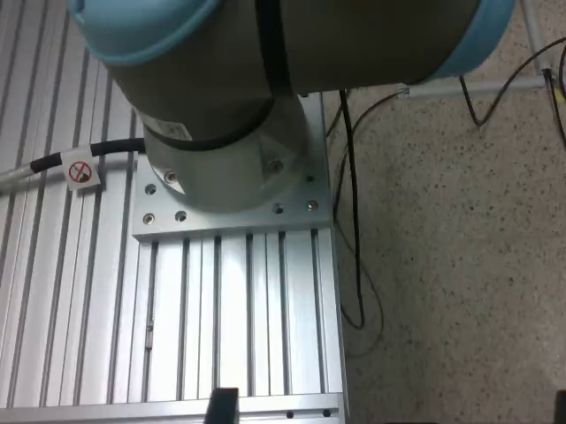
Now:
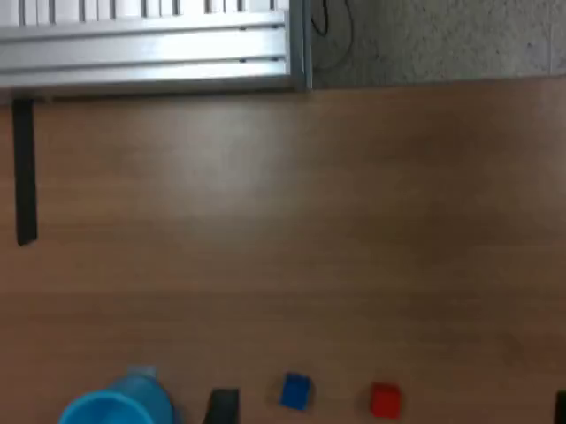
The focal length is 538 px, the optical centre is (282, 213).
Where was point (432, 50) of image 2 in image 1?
[467, 336]
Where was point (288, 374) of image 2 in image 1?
out of view
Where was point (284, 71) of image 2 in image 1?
out of view
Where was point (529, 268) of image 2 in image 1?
out of view
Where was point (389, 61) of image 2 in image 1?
[424, 346]
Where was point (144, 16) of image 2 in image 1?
[179, 400]
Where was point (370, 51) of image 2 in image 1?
[402, 336]
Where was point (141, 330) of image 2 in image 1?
out of view
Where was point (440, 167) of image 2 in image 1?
out of view
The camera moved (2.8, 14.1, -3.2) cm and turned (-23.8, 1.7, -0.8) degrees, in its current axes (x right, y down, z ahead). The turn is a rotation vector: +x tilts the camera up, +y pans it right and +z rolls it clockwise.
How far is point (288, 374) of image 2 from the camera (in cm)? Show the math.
In image 1: out of view, so can't triangulate
Depth by eye ≈ 55.6 cm
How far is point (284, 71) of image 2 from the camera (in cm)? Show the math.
In image 1: out of view, so can't triangulate
Depth by eye ≈ 49.3 cm
